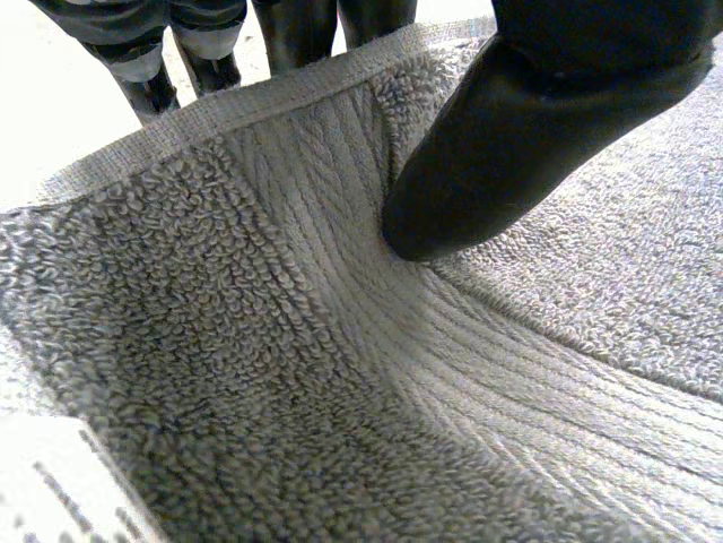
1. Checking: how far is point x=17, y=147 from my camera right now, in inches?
Roughly 16.5 inches.
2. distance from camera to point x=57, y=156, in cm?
43.8 centimetres or so.
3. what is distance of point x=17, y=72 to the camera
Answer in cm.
I'd say 41.1 centimetres.
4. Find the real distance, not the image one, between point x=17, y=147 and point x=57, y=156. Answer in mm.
roughly 31 millimetres
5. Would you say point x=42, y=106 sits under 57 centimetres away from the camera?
Yes
